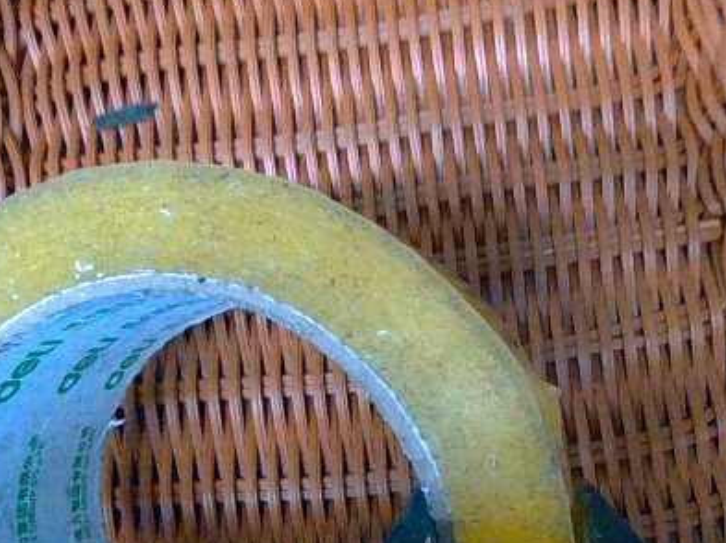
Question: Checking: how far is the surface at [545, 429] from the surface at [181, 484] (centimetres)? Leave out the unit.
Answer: 11.3

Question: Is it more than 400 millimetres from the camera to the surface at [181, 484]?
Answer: No.

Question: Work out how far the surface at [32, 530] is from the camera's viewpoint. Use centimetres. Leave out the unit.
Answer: 12.8

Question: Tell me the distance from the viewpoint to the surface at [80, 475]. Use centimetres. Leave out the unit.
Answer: 14.5

